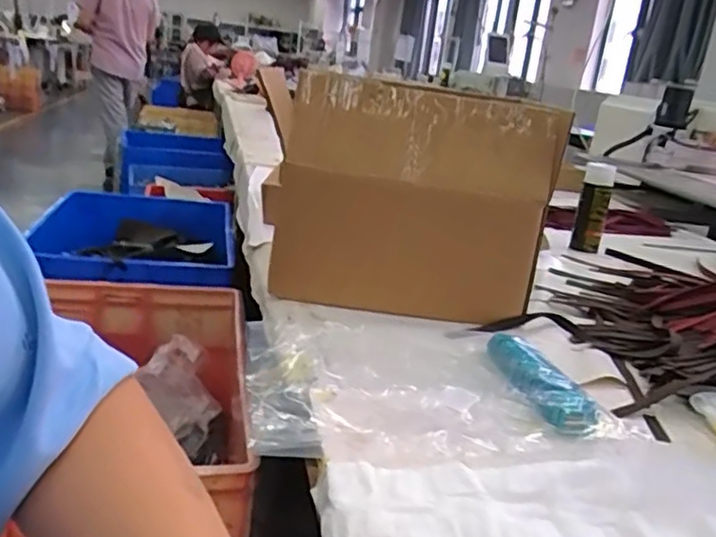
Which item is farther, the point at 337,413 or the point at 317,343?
the point at 317,343

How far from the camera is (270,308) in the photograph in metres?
0.922

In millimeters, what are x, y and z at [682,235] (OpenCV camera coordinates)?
(867, -88, 1716)

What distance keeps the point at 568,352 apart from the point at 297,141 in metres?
0.485

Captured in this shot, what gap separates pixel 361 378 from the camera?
726 millimetres

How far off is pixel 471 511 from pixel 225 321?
1.381 meters

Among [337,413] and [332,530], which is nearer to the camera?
[332,530]

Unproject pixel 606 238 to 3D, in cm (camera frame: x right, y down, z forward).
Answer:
(62.2, -7.5, 161.4)

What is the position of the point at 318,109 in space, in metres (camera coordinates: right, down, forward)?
(-0.055, -0.220, 0.903)

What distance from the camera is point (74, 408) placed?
0.332m

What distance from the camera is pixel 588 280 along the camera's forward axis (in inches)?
48.72

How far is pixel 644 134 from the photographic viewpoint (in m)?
2.392

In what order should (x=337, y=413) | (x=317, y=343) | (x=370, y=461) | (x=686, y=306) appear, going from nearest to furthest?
(x=370, y=461), (x=337, y=413), (x=317, y=343), (x=686, y=306)

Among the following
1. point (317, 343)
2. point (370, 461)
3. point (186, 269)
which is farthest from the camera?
point (186, 269)

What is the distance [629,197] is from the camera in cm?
239.6

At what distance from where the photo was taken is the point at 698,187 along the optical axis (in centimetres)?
211.4

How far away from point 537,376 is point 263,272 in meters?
0.513

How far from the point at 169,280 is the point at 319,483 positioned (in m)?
1.493

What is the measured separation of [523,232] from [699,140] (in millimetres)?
1727

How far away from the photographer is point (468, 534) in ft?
1.630

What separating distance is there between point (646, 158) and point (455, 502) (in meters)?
2.163

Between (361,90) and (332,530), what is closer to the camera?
(332,530)

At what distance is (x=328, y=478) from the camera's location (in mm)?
551
